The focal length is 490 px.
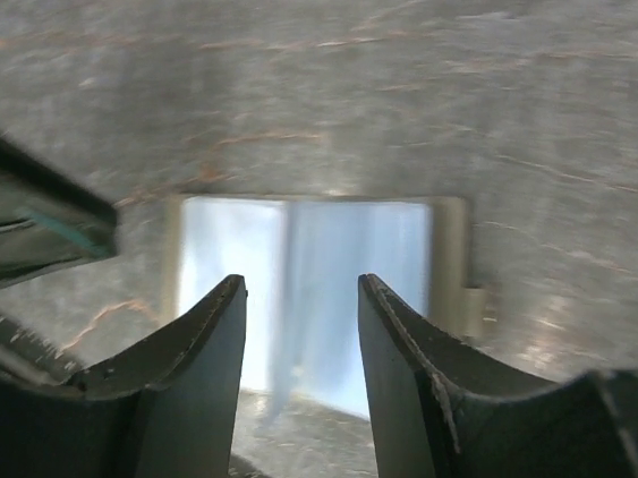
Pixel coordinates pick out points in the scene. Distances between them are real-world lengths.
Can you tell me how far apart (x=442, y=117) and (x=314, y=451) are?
176mm

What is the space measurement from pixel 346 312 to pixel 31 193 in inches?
5.64

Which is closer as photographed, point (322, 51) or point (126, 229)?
point (322, 51)

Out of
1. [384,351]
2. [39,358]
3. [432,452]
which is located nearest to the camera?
[432,452]

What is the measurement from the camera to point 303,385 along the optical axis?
24.5cm

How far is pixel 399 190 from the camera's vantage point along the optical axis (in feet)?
0.773

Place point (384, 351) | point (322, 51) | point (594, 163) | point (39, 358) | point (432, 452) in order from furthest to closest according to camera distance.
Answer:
1. point (39, 358)
2. point (322, 51)
3. point (594, 163)
4. point (384, 351)
5. point (432, 452)

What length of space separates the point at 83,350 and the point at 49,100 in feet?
0.525

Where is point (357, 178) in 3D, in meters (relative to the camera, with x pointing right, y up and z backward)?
(0.019, 0.030, -0.242)

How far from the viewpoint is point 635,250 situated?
0.205m

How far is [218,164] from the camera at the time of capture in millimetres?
266

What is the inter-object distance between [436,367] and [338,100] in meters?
0.190

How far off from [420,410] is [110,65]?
0.293m

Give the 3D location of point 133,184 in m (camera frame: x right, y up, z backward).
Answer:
(-0.109, 0.032, -0.284)

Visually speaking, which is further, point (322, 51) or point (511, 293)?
point (322, 51)

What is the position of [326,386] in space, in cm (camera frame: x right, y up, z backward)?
(0.4, -7.1, -23.8)

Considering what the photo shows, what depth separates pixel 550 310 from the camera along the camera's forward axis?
21.5 cm

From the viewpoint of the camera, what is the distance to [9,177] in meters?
0.182

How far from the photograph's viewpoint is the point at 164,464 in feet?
0.212

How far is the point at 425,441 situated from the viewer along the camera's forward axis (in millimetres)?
66

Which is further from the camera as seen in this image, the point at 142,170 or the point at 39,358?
the point at 39,358

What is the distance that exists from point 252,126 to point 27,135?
162 mm

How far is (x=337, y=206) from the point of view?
0.242m
